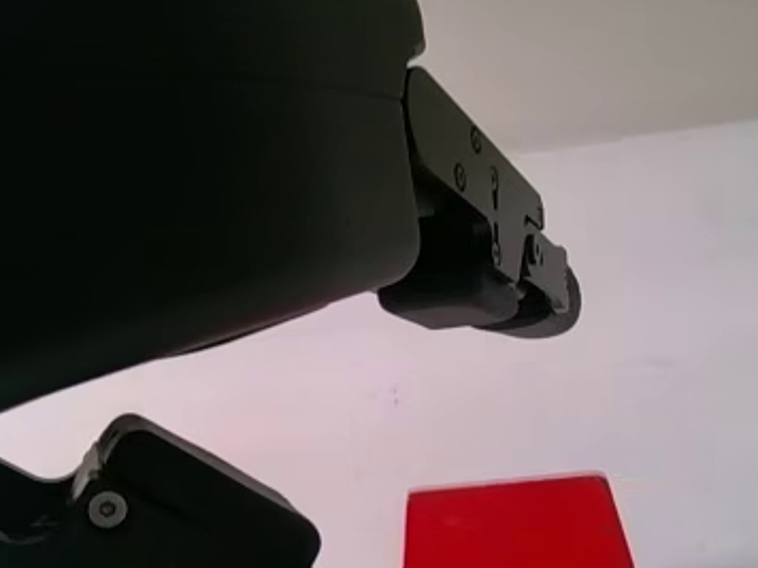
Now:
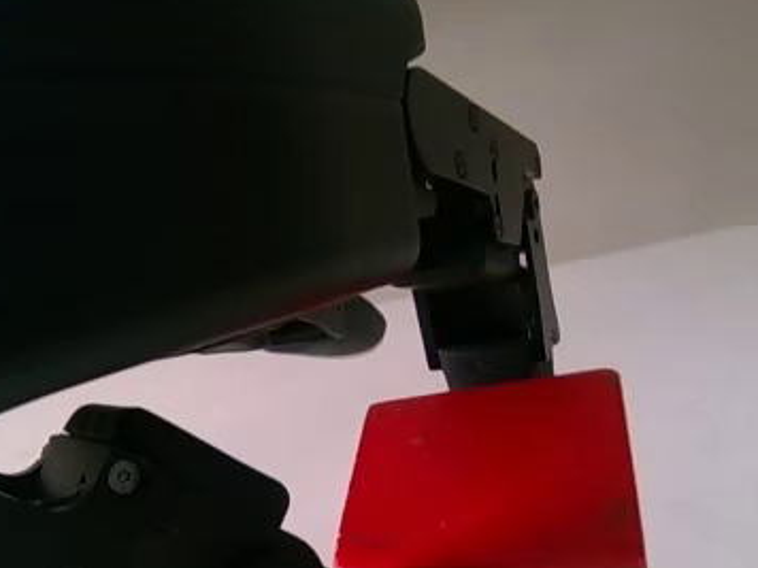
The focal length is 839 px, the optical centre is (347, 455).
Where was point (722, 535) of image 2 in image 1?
out of view
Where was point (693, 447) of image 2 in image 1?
out of view
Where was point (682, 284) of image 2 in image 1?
out of view
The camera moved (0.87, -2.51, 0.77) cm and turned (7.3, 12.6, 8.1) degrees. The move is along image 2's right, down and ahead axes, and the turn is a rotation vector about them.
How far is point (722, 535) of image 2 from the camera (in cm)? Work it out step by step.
Same point in image 1: out of view, so can't triangulate
Estimated depth ≈ 27.5 cm
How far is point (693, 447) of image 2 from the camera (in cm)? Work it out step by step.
Same point in image 1: out of view, so can't triangulate
Estimated depth ≈ 31.5 cm
